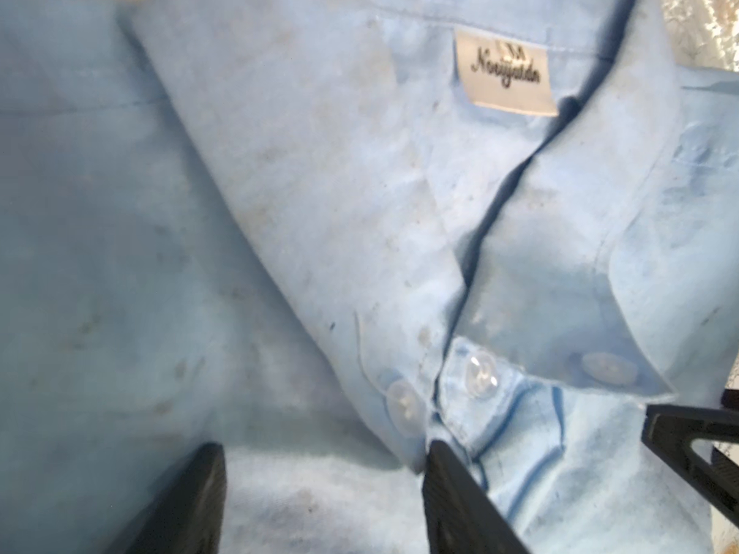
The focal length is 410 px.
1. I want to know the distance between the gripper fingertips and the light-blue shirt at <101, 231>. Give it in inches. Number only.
2.7
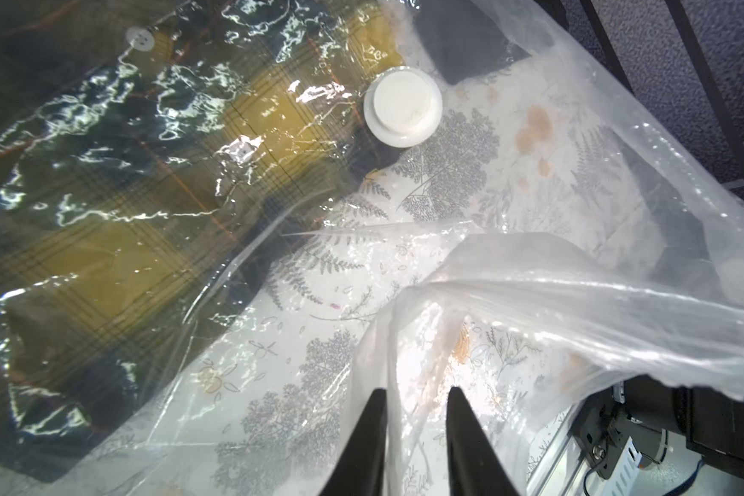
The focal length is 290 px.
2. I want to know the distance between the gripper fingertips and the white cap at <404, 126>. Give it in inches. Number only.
6.4
